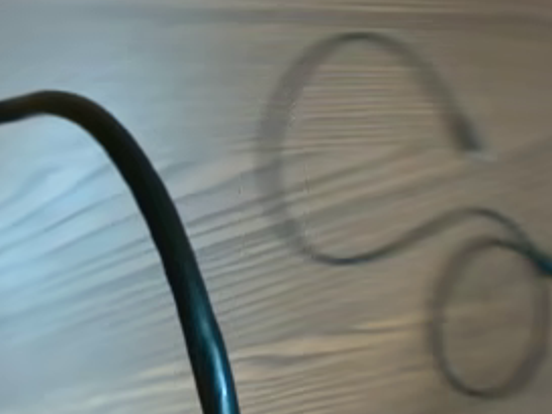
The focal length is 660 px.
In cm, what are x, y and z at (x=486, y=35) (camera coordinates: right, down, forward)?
(16.1, -13.2, 52.0)

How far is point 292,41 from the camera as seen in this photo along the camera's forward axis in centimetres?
42.7

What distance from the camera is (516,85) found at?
1.760ft

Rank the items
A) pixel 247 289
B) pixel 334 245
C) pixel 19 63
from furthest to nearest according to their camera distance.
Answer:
pixel 334 245
pixel 247 289
pixel 19 63

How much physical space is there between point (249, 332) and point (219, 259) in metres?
0.05

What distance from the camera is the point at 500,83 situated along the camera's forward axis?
52.7 cm

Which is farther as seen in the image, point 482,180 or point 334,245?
point 482,180

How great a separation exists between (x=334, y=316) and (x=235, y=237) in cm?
9.1

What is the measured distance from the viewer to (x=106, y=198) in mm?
361

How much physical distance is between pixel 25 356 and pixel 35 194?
8.6 centimetres

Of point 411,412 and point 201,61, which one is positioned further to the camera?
point 411,412

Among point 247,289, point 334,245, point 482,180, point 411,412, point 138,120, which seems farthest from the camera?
point 482,180

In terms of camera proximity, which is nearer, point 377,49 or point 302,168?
point 302,168

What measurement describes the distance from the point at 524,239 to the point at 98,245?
1.139 ft

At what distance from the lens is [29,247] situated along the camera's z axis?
1.113ft

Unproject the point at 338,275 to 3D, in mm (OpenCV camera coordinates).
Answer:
(41, 46, 442)

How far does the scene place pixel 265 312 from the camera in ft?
1.35

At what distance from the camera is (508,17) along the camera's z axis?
0.53 metres

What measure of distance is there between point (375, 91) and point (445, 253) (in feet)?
0.43

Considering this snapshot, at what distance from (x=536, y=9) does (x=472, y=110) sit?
0.12m

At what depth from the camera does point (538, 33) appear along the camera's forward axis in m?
0.55

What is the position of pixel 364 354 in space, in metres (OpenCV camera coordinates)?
(0.060, 0.102, 0.451)

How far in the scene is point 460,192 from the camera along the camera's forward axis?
0.50 meters
